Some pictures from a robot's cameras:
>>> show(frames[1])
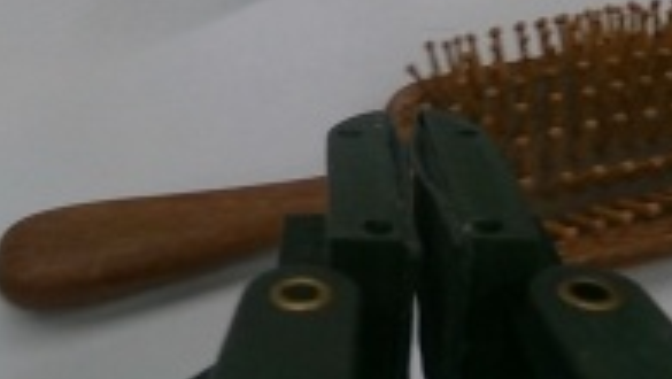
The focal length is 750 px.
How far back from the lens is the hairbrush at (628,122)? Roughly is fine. 22cm
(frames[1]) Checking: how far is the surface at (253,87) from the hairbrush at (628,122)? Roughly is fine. 13cm
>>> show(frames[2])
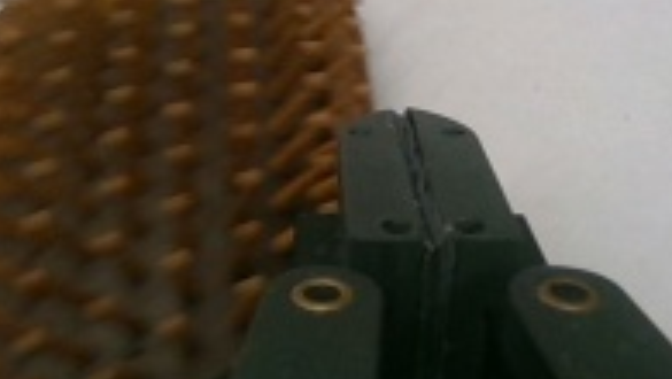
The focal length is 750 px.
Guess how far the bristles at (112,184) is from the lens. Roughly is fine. 13cm
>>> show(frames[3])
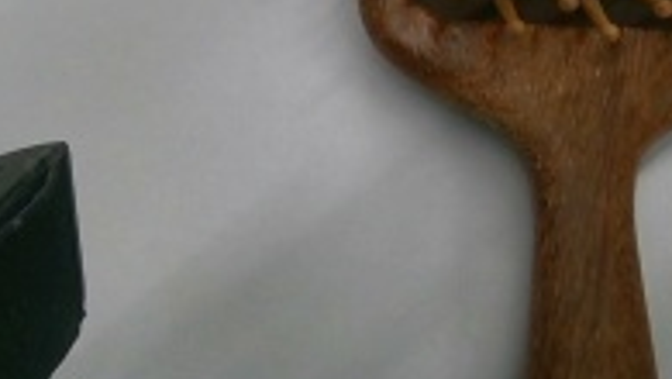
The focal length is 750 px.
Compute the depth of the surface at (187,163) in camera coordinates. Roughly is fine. 14cm
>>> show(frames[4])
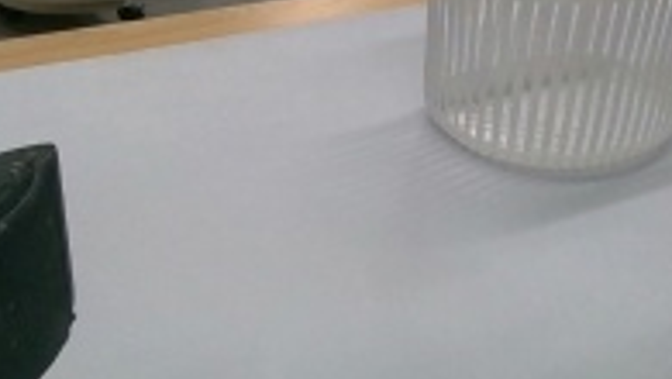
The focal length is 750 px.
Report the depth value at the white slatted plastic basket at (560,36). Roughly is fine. 29cm
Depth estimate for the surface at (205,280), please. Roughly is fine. 27cm
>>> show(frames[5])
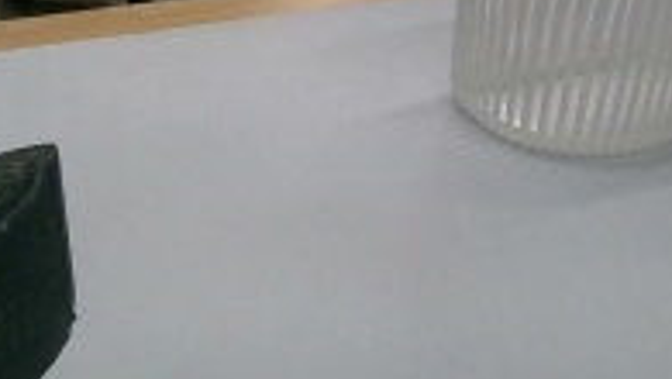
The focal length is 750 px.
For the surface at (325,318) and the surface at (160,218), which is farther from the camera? the surface at (160,218)
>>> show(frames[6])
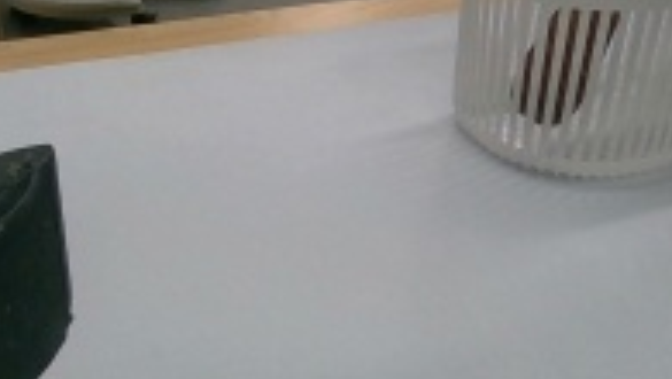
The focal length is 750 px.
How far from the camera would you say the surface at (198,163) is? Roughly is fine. 33cm
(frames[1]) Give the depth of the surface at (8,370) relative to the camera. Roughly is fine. 19cm
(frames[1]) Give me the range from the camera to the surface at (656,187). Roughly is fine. 21cm
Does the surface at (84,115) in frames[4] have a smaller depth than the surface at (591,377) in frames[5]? no
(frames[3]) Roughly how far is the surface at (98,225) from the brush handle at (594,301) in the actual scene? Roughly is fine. 9cm
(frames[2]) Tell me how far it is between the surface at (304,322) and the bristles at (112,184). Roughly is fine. 7cm
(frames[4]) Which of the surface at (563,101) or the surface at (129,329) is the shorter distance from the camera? the surface at (129,329)
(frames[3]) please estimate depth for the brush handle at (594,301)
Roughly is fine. 12cm
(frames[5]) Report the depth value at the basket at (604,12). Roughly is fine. 28cm
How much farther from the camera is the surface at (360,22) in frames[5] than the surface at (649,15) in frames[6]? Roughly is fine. 16cm
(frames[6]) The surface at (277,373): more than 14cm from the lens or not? yes
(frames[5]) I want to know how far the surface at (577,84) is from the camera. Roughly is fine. 30cm
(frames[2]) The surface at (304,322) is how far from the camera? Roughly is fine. 7cm
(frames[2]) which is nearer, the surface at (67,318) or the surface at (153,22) the surface at (67,318)
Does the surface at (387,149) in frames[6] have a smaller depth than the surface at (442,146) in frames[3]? no
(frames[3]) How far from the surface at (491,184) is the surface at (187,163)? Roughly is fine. 6cm
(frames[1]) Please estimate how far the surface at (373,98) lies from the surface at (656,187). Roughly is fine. 10cm
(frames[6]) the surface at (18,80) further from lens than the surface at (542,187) yes
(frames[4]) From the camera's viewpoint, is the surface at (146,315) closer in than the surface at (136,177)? yes
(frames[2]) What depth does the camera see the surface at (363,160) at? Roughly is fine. 10cm
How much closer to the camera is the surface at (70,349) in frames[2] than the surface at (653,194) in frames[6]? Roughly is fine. 22cm
